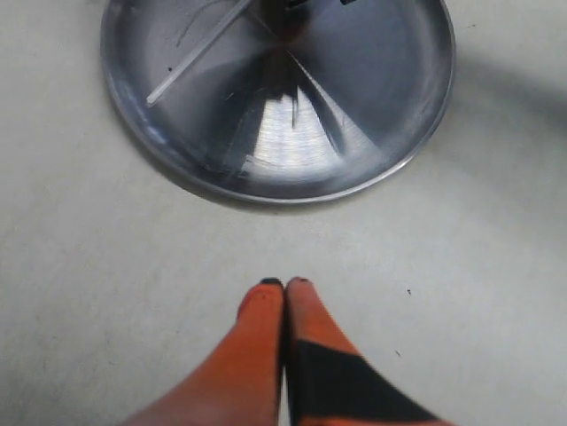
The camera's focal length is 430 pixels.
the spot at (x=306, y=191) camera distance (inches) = 11.6
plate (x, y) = (x=390, y=80)
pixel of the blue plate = not in the image
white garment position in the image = no white garment visible
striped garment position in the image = not found
